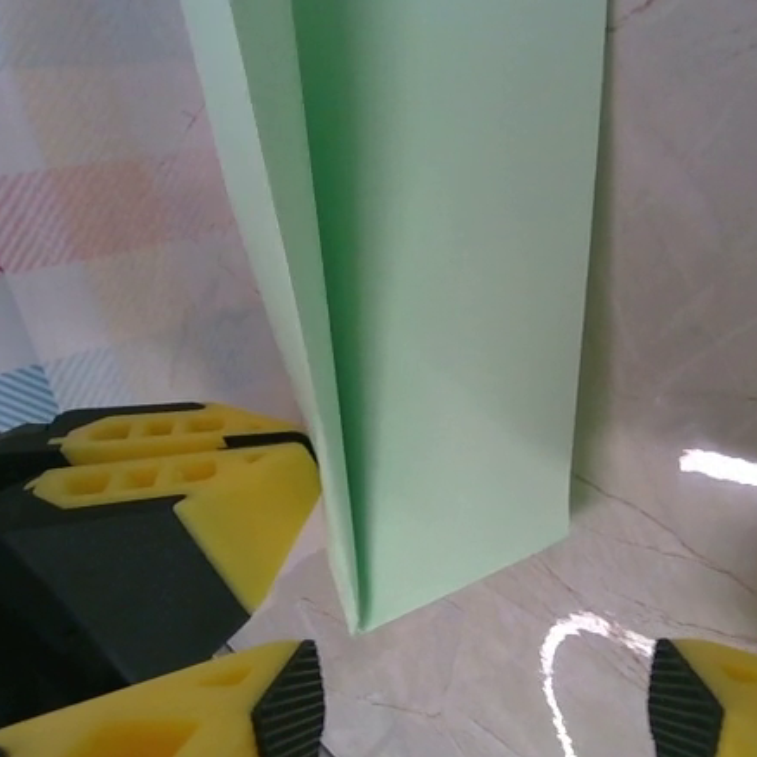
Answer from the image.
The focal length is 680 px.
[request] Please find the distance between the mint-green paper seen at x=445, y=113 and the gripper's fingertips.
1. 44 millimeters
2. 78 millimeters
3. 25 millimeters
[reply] 2. 78 millimeters
